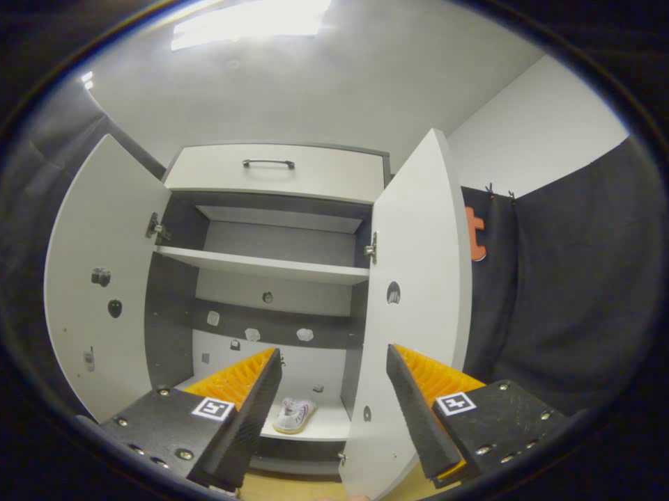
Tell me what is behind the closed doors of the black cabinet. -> The cabinet's doors are white and standing open, not black and closed.
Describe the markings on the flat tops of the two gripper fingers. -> black-and-white square tags
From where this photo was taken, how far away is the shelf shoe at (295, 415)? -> around 41.7 centimeters
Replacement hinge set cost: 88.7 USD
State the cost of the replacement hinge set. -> The replacement hinge set costs 88.7 USD.
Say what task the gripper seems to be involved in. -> placing or retrieving a shoe in a cabinet
